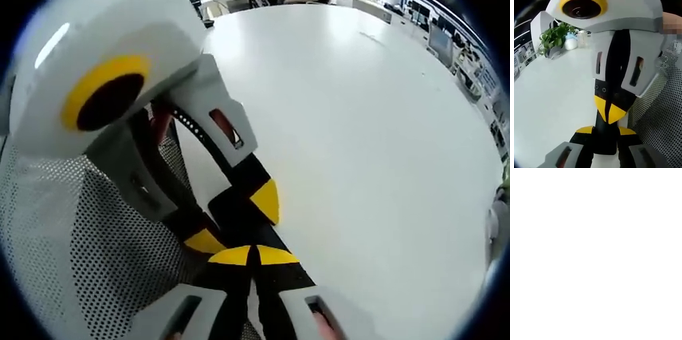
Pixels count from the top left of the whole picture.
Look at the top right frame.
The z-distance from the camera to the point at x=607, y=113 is 112mm.
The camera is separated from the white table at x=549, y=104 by 167mm.
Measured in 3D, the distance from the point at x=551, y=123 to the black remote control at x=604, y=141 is 129mm.
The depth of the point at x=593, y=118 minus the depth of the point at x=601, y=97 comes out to 29mm.
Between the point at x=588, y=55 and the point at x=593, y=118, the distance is 346mm.
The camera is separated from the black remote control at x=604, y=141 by 81mm.
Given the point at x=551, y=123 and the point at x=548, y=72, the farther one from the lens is the point at x=548, y=72.
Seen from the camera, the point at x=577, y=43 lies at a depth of 525mm.
